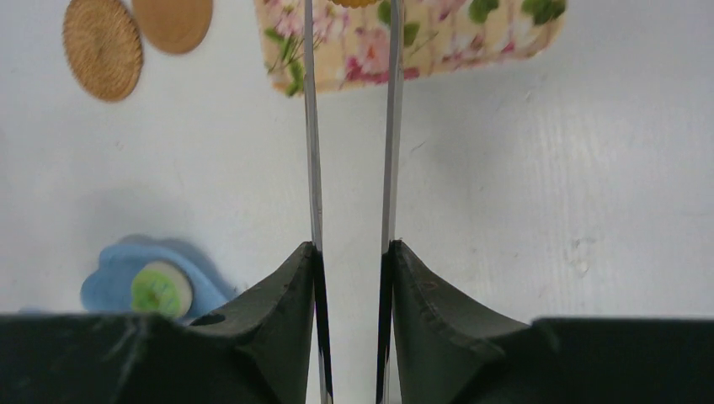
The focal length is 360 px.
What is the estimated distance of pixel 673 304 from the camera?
244mm

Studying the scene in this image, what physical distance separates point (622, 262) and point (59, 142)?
0.588m

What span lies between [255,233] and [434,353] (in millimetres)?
311

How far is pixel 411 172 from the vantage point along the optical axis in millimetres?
288

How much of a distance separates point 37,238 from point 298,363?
598mm

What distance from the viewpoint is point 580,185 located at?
0.247 metres

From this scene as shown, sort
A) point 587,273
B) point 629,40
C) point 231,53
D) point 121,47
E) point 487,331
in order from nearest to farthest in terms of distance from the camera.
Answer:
point 487,331
point 629,40
point 587,273
point 231,53
point 121,47

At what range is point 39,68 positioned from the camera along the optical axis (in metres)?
0.416

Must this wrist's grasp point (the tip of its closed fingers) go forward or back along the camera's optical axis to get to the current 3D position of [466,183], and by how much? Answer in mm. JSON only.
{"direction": "forward", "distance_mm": 125}

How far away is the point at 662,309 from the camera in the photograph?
24.7 centimetres

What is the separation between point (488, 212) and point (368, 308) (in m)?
0.139

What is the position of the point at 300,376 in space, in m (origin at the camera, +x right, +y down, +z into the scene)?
(-0.016, 0.049, 0.103)

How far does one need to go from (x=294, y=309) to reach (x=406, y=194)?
0.213 metres

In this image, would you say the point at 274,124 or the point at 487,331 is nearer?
the point at 487,331

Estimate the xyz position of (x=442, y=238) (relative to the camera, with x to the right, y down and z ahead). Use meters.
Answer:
(0.068, 0.027, 0.291)

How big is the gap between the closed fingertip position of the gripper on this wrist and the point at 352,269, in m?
0.184

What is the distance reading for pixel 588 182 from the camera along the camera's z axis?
24.5 centimetres

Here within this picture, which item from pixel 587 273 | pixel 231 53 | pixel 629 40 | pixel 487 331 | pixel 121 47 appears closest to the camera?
pixel 487 331

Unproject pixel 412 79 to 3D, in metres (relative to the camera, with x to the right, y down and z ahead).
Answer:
(0.041, -0.093, 0.268)

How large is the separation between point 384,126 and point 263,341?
0.243 meters

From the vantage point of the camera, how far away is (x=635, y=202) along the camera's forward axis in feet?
0.779

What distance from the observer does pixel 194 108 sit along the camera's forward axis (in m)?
0.350

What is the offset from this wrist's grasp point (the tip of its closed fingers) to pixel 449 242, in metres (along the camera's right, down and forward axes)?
(0.074, 0.012, 0.141)

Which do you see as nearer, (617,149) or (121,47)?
(617,149)

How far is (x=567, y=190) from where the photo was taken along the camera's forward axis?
0.822ft

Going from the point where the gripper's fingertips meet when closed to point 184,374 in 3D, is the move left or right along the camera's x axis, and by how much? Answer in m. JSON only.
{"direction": "left", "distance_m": 0.019}
